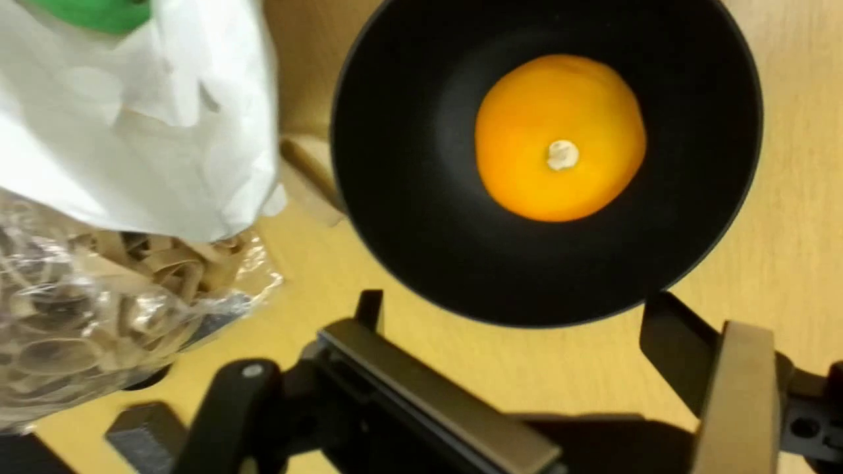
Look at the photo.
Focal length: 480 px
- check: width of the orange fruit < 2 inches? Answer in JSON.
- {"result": false}
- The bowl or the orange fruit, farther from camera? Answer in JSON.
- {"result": "bowl"}
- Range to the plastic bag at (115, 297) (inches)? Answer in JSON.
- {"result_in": 10.5}
